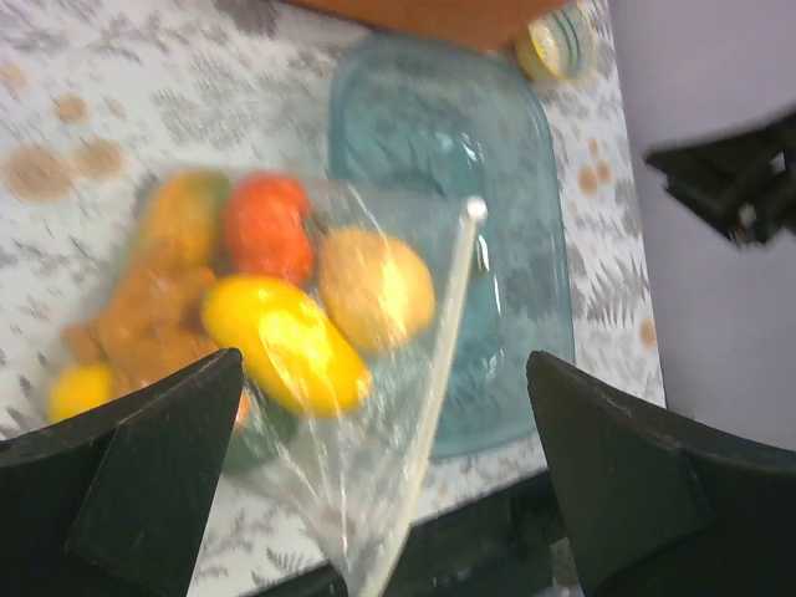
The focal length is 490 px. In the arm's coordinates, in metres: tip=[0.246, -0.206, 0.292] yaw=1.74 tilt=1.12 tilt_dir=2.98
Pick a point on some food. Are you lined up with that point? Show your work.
Food: at (374, 280)
Spot straight below the gripper: (191, 367)
Gap right in the picture ≈ 0.077 m
Gap up in the picture ≈ 0.055 m
Picture right, in the arm's axes = (cos(yaw), sin(yaw)) = (cos(1.74), sin(1.74)) = (-0.168, 0.986)
Picture up, in the arm's axes = (-sin(yaw), cos(yaw)) = (-0.986, -0.168)
Move = gap right × picture right + gap up × picture up = 0.077 × (-0.168, 0.986) + 0.055 × (-0.986, -0.168) = (-0.067, 0.067) m
Target = tip + move = (0.246, -0.206) + (-0.067, 0.067) = (0.179, -0.139) m
Length of the move = √((-0.067)² + 0.067²) = 0.095 m
Lined up (within 0.02 m)? 0.095 ≥ 0.02, so no
